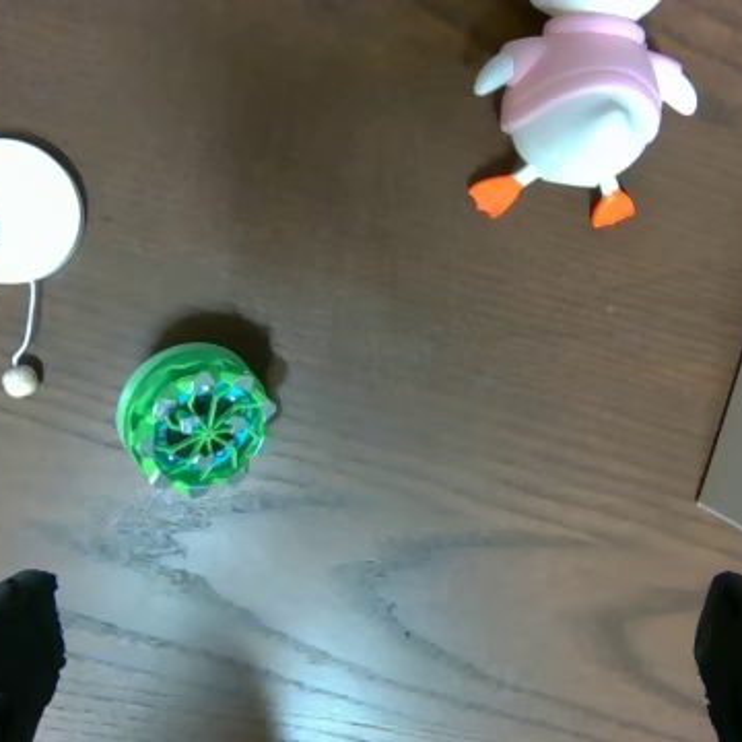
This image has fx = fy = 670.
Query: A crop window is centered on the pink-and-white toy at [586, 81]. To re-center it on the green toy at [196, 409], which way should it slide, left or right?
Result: Left.
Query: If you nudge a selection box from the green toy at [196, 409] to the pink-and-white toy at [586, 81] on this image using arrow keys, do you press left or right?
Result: Right.
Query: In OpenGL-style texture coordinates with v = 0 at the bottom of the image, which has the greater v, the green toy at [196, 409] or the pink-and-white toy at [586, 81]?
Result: The pink-and-white toy.
